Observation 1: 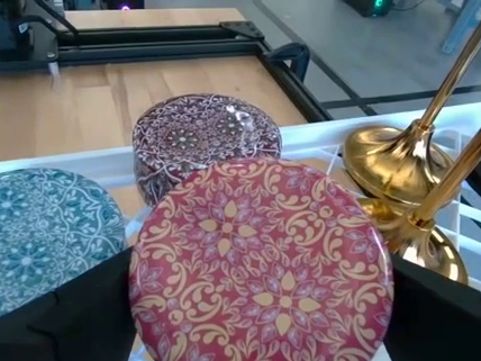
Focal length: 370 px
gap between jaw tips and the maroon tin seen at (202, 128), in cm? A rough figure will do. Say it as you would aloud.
Six centimetres.

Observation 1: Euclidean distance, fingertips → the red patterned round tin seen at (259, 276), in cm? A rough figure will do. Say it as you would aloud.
Three centimetres.

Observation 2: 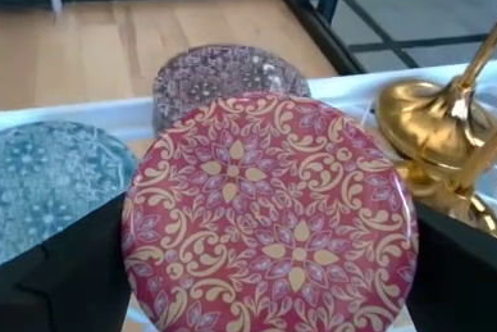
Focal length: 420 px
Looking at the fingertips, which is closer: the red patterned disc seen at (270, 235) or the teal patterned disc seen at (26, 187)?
The red patterned disc.

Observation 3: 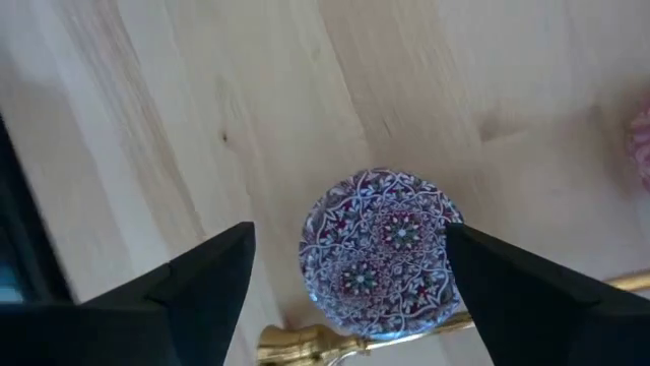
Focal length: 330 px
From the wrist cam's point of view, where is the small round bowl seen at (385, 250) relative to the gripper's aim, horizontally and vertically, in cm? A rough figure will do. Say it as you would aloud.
One centimetre to the right and one centimetre down.

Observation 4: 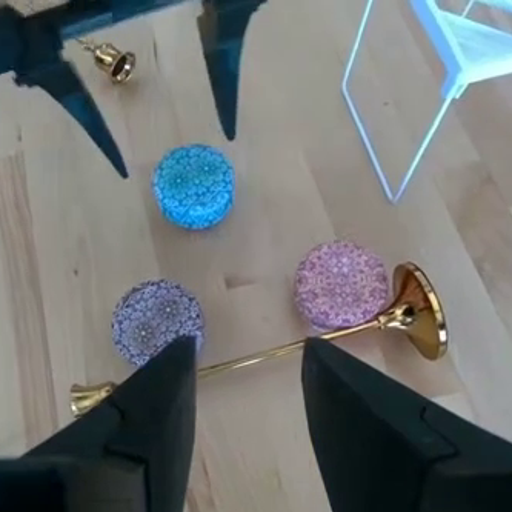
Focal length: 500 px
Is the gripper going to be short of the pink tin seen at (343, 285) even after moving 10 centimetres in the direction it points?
Yes.

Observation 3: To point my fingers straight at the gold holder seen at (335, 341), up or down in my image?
Down.

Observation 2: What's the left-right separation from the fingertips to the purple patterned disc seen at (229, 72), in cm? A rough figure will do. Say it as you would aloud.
One centimetre to the left.

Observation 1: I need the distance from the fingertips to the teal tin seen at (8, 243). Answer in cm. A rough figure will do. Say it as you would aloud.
Seven centimetres.

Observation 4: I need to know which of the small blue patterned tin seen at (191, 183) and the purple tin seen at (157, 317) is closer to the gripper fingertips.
The purple tin.

